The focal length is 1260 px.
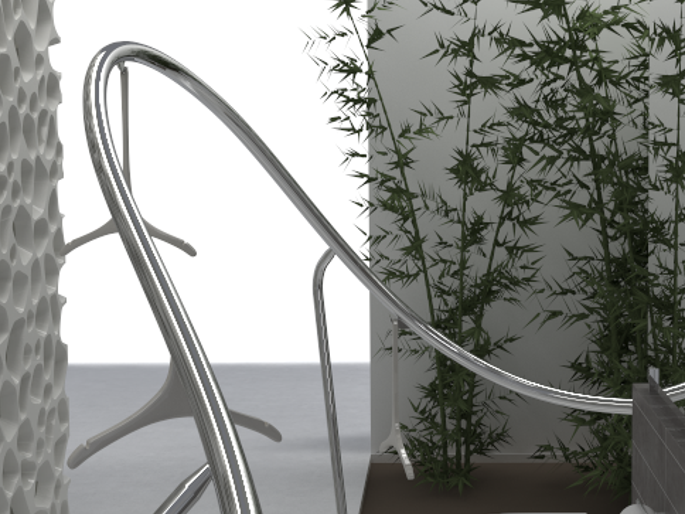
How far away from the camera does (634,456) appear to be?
3.93 meters

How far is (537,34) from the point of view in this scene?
6725 mm

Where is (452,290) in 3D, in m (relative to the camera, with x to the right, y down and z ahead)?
(0.57, 0.18, 6.55)

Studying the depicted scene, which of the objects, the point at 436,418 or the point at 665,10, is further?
the point at 436,418

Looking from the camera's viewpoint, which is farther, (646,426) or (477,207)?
(477,207)

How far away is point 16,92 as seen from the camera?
4.72m

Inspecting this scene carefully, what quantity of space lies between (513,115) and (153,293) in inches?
149

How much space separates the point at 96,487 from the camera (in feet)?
21.4

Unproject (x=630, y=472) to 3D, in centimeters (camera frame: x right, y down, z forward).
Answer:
(136, 101, 588)

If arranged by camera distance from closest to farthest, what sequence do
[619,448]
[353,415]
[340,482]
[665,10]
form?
[665,10]
[340,482]
[619,448]
[353,415]

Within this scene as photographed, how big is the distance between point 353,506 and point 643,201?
6.64ft

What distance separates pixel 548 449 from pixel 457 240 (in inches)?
49.1

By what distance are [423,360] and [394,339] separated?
219 centimetres

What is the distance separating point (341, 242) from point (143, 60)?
116cm

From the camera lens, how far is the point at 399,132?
6838 millimetres

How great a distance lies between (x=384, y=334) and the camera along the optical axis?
6.96 meters

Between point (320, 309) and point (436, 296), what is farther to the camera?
point (436, 296)

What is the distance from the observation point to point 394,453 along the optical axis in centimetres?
680

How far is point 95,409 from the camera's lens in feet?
27.2

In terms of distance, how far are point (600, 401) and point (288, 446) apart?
9.55 feet

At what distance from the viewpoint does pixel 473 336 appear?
6.29m

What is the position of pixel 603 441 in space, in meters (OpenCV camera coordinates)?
(1.26, 0.89, 6.03)

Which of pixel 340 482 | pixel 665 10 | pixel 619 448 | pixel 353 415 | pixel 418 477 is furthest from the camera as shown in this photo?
pixel 353 415
